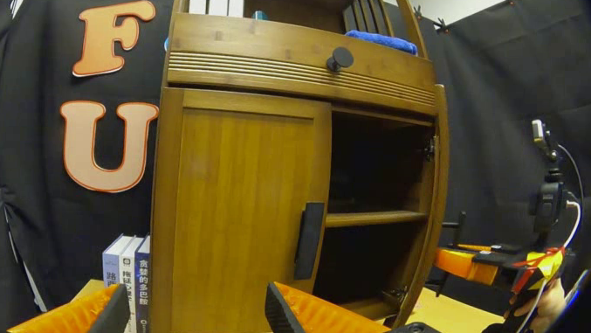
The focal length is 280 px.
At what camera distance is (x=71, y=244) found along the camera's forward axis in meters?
0.666

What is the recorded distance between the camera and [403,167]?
66.5 cm

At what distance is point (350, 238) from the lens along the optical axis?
88.4 cm

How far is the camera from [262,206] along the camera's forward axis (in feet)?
1.400

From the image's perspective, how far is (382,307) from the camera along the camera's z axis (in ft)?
2.023

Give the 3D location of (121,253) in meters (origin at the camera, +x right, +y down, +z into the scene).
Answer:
(-0.331, 0.207, 0.455)

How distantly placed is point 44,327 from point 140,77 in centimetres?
82.5

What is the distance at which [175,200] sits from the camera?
1.218ft

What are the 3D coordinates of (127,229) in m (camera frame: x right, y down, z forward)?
(-0.507, 0.236, 0.738)

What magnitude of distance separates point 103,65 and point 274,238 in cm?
75.2

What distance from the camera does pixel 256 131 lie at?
418 mm

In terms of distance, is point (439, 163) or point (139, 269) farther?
point (439, 163)

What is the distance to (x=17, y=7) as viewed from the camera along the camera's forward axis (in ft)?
1.521

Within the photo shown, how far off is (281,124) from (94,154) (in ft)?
1.993

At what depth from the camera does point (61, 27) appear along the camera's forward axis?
0.576 meters

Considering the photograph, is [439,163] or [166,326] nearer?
[166,326]

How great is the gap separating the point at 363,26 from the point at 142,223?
102.4 centimetres

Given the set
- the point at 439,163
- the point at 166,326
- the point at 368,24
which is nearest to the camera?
the point at 166,326

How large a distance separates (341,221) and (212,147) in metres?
0.269

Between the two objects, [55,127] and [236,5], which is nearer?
[236,5]

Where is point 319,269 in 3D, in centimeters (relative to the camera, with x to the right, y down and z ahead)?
(10.5, 39.2, 90.1)

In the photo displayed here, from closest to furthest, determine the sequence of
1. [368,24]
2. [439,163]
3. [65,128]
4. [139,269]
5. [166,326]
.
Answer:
[166,326]
[139,269]
[439,163]
[65,128]
[368,24]

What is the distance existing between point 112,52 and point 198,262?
2.467 ft
